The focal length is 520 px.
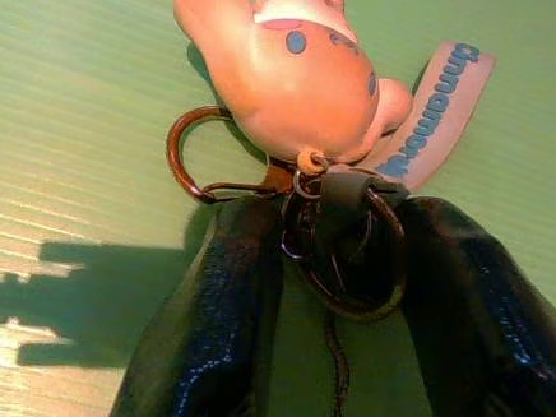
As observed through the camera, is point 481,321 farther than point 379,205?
No

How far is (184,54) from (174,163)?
0.026m

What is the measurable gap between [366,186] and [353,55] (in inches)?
1.08

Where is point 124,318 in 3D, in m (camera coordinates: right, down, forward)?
(-0.028, 0.020, 0.095)

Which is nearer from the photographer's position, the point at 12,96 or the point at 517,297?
the point at 517,297

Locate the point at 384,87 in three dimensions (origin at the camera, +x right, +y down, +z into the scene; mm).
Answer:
(23, -27, 112)

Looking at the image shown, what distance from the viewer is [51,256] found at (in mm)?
95

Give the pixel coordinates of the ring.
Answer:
[346, 258]

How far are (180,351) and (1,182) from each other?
5.7 cm

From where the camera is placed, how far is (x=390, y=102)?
111 millimetres

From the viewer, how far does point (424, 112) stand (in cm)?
11.3

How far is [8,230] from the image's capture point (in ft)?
0.309

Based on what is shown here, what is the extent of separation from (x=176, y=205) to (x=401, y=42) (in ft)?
0.233

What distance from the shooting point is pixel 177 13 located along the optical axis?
108 millimetres

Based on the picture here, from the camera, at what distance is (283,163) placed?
0.347ft

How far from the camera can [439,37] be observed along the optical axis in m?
0.134

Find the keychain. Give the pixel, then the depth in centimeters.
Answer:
(314, 129), 10.2 centimeters

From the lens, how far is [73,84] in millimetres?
104
